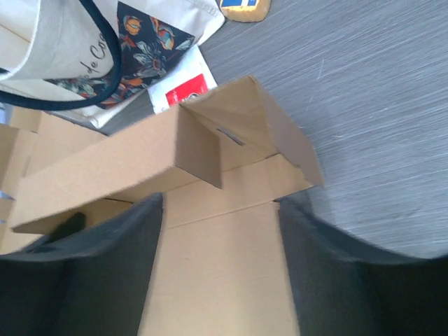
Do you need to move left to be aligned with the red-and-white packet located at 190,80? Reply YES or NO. YES
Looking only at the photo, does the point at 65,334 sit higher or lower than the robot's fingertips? lower
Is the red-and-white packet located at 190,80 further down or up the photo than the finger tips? up
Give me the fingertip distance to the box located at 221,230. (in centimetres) 25.3
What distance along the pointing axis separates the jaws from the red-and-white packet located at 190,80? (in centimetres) 31.8
